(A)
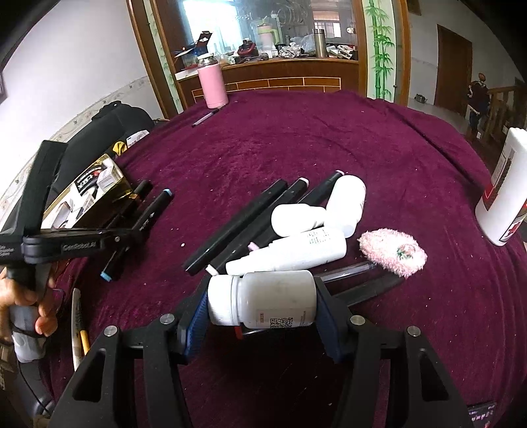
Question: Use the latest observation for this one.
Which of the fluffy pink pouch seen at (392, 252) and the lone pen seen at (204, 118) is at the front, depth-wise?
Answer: fluffy pink pouch

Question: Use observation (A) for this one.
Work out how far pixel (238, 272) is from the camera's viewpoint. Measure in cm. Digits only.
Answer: 16.1

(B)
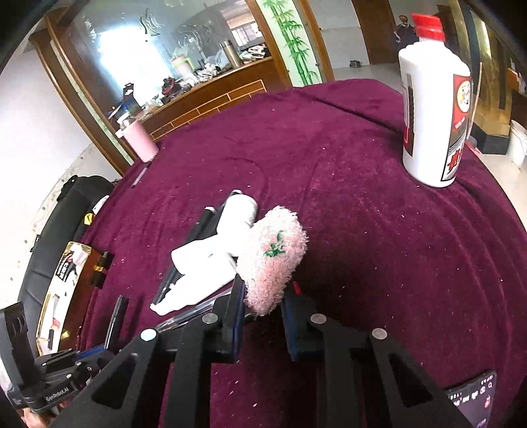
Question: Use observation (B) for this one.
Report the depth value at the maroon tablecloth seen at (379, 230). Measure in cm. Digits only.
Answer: 16.6

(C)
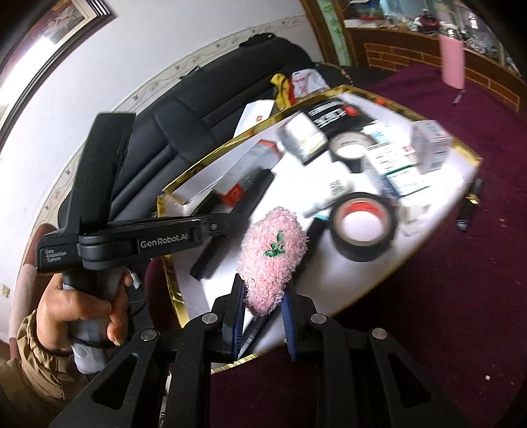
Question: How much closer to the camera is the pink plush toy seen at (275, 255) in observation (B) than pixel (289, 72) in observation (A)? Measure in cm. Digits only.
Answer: 75.3

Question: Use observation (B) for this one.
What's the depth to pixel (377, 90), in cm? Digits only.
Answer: 34.2

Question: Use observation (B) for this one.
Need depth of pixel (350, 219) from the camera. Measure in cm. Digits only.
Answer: 18.6

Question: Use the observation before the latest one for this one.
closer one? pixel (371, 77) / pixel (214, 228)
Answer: pixel (214, 228)

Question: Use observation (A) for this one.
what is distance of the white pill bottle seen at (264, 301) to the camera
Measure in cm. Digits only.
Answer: 9.5

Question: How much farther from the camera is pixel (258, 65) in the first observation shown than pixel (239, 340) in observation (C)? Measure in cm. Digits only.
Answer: 78.2

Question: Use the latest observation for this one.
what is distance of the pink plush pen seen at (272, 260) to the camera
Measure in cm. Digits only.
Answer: 9.9

